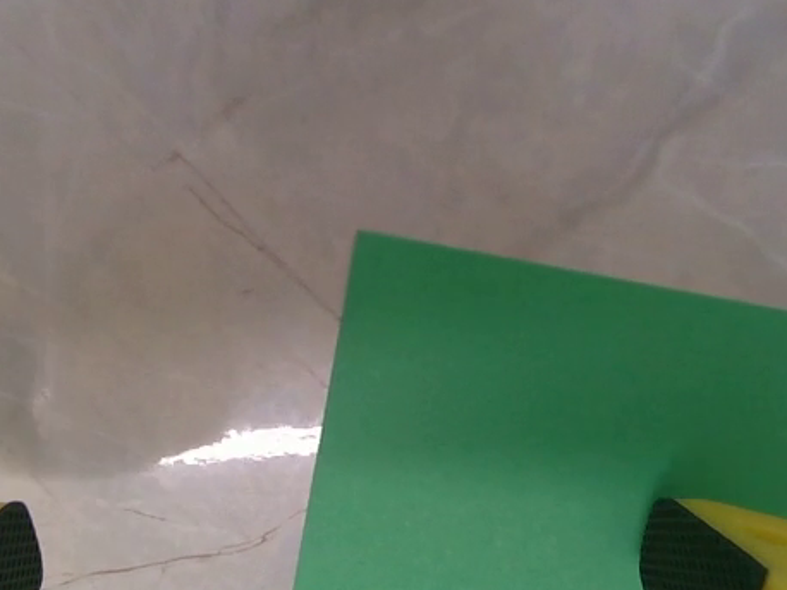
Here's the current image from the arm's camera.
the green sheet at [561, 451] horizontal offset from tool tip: Right: 3 centimeters
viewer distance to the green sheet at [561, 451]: 9 centimeters
